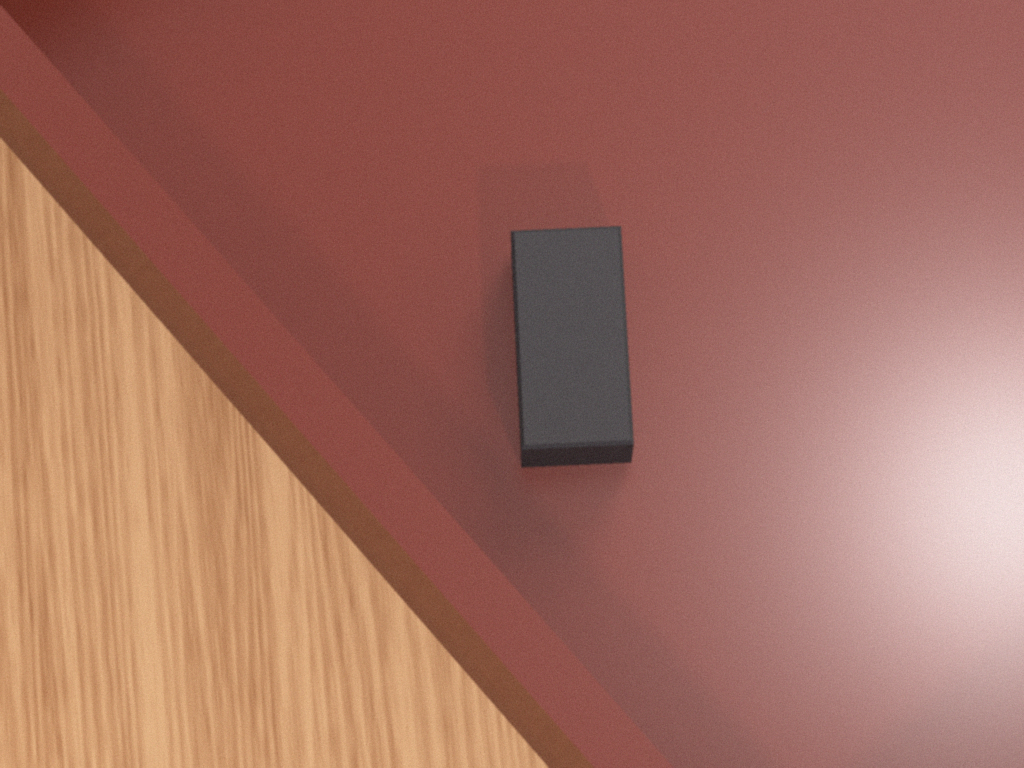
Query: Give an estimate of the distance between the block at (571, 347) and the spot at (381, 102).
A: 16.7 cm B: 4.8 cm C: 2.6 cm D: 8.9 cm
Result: D
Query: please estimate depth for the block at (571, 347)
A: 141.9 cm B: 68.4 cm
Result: B
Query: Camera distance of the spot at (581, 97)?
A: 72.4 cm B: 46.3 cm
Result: A
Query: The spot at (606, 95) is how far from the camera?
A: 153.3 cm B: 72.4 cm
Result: B
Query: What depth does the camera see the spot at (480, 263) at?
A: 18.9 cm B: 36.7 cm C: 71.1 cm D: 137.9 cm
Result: C
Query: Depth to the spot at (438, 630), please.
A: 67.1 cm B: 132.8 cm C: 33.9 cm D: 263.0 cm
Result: A
